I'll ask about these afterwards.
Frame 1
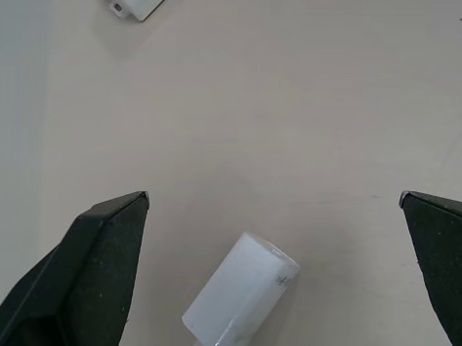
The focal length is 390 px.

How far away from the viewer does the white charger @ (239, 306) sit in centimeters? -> 13.6 cm.
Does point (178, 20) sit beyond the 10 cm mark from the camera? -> yes
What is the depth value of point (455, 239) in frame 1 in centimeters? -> It's 7.7 cm away.
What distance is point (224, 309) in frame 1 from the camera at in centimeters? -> Depth: 13.8 cm.
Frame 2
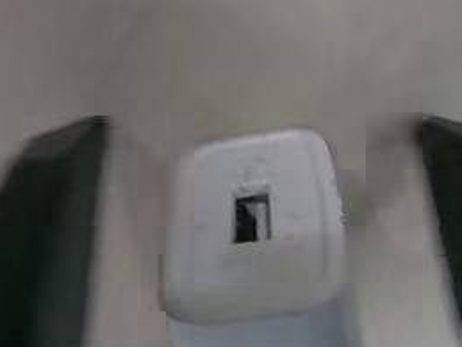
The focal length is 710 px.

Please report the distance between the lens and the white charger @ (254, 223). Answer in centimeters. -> 9.3 cm, roughly.
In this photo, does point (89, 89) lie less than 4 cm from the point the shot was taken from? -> no
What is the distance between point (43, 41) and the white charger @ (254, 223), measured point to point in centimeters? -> About 3.7 cm apart.
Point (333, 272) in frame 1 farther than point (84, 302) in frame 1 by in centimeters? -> That's about 8.4 cm.
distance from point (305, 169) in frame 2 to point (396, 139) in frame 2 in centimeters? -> Roughly 1.6 cm in a straight line.
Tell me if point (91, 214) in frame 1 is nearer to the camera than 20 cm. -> yes
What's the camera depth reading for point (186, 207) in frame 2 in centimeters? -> Its depth is about 9.5 cm.
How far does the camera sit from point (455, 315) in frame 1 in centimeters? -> Its depth is about 7.7 cm.
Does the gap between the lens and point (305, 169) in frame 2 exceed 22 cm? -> no
